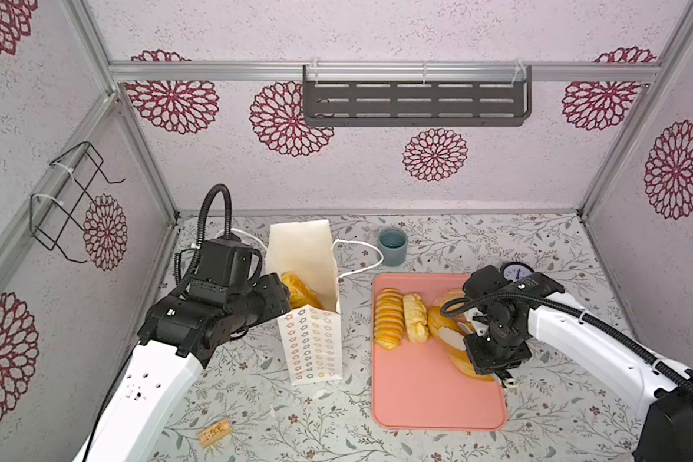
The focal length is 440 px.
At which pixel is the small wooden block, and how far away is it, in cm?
(222, 429), 84.6 cm
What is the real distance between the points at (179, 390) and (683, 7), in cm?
111.1
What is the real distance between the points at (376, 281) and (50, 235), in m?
0.668
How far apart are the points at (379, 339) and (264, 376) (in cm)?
25.9
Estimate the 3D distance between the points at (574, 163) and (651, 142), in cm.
18.5
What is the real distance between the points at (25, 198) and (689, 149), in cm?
125.8
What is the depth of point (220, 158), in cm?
114.0
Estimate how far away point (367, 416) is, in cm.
87.6
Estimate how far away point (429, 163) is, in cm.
117.8
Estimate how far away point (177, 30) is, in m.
0.896
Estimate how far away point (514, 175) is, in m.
1.206
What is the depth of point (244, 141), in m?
1.104
